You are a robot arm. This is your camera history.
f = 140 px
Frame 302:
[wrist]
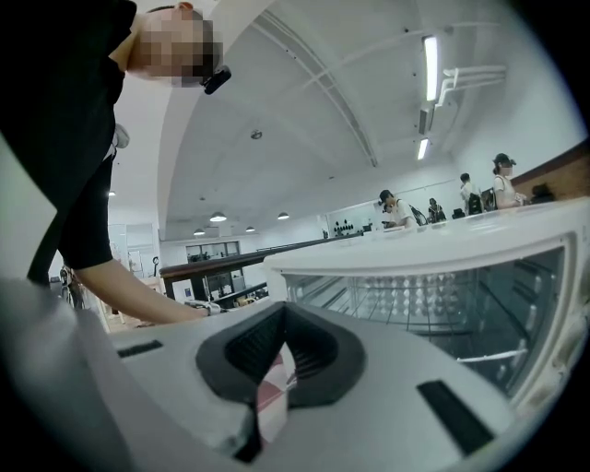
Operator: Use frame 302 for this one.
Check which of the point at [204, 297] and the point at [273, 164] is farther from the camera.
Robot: point at [273, 164]
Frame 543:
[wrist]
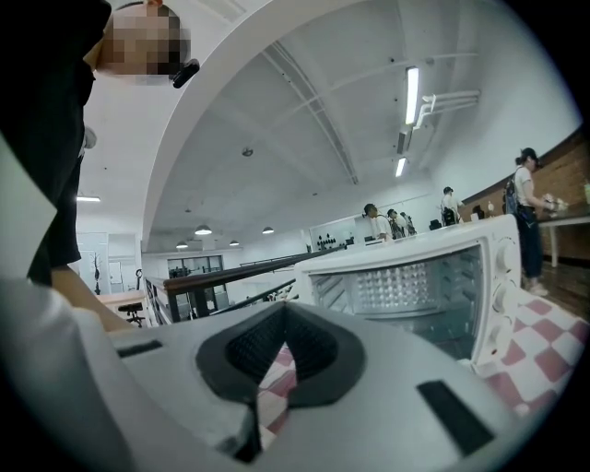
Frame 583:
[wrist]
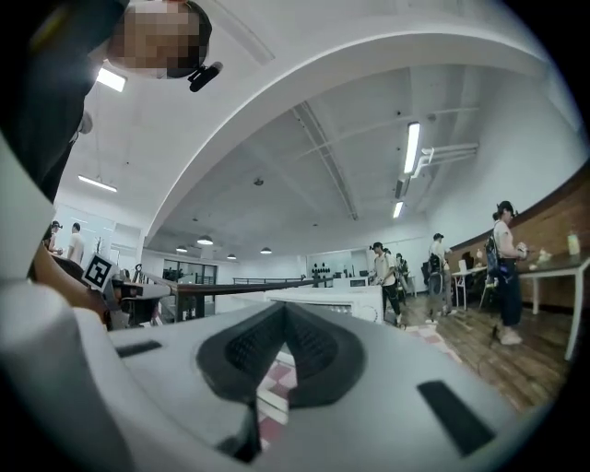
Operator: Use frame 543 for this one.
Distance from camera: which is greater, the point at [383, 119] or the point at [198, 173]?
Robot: point at [198, 173]
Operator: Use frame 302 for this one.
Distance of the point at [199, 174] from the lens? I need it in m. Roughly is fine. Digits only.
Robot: 3.7
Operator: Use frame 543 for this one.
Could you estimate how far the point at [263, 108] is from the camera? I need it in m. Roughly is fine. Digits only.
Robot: 1.9
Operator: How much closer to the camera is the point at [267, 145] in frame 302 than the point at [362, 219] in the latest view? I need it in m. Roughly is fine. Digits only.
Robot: 2.3
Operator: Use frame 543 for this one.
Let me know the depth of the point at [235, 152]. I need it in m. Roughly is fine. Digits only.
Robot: 2.9
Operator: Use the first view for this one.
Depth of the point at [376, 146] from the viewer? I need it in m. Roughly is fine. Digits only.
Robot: 3.3
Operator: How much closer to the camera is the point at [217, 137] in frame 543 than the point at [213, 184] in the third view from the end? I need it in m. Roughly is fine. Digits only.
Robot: 2.1
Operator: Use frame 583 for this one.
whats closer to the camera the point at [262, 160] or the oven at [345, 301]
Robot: oven at [345, 301]
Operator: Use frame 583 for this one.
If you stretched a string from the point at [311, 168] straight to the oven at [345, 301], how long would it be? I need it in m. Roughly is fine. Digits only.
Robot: 3.3
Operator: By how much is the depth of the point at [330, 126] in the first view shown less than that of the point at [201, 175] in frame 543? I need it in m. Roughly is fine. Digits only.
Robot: 0.6
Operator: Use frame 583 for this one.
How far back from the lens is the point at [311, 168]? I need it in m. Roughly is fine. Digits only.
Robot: 3.1
